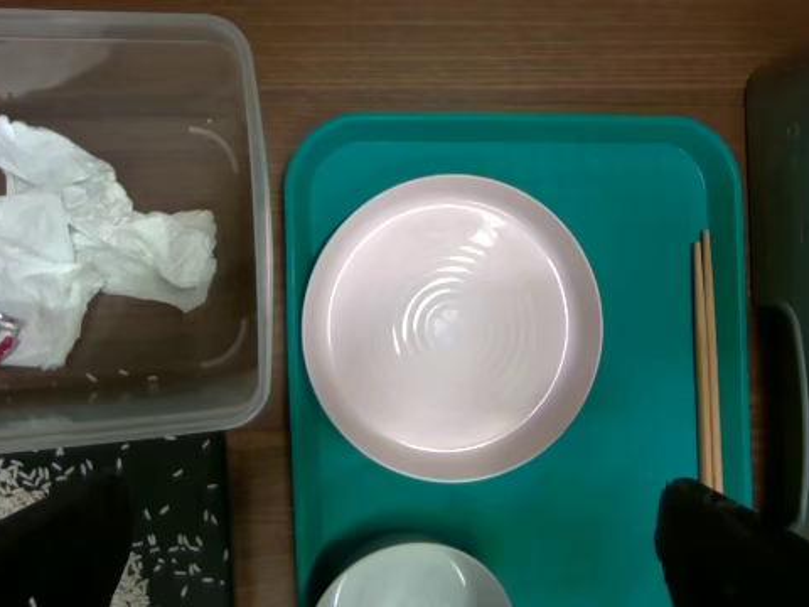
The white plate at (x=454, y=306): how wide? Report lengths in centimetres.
19
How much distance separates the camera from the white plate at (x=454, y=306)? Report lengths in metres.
0.35
